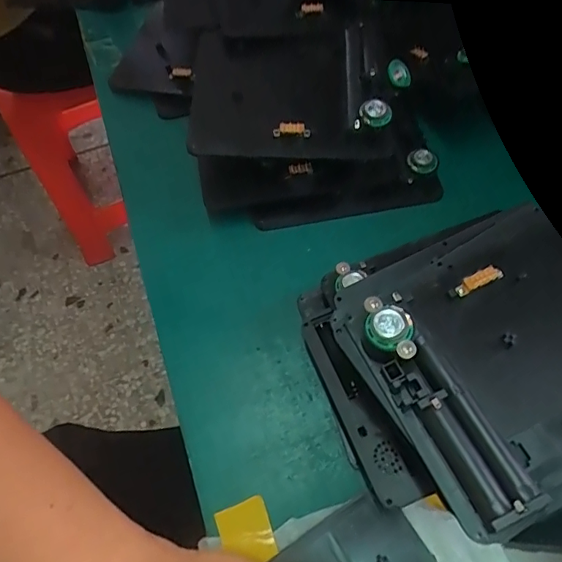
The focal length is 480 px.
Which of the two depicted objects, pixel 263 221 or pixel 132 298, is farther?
pixel 132 298

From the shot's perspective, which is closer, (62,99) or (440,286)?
(440,286)

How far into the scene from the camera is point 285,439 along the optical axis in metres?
0.271

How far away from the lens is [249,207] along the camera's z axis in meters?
0.332

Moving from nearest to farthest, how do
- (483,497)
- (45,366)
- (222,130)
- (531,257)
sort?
(483,497)
(531,257)
(222,130)
(45,366)

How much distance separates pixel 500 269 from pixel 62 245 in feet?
3.798

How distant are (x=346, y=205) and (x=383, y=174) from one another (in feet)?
0.104

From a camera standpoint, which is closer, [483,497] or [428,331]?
[483,497]

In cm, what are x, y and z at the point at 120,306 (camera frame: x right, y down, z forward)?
(-37.4, 5.9, 112.9)

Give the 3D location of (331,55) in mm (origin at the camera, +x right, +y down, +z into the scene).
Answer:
(34, -155, 332)

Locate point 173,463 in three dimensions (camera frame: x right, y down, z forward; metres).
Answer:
(-0.103, 0.176, 0.468)

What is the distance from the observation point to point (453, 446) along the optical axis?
193mm

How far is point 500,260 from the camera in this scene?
0.235 meters

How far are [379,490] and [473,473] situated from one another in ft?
0.198

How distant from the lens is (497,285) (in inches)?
9.02

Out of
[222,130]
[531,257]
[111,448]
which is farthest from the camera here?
[111,448]

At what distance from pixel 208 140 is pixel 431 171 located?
0.149 metres

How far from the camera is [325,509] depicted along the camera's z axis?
0.834 ft

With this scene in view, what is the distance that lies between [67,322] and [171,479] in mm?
779

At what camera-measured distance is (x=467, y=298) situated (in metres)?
0.229

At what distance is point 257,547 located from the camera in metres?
0.247

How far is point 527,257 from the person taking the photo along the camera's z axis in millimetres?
235

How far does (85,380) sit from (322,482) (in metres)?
0.917
